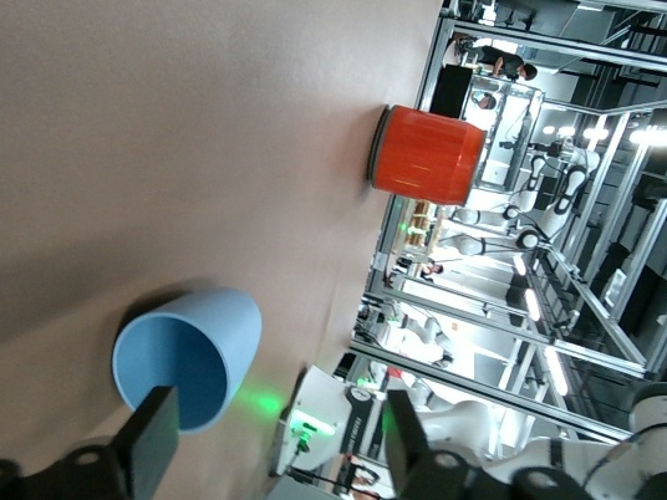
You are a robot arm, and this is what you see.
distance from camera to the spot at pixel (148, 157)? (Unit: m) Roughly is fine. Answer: 0.27 metres.
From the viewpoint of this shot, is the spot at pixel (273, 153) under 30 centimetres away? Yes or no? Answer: No.
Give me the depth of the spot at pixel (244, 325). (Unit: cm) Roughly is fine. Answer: 32 centimetres.
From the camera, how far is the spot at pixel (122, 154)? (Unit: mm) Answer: 246 millimetres.
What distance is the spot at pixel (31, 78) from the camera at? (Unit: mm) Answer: 180 millimetres.
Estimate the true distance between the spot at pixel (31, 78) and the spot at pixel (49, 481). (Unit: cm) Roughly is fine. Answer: 15 centimetres.
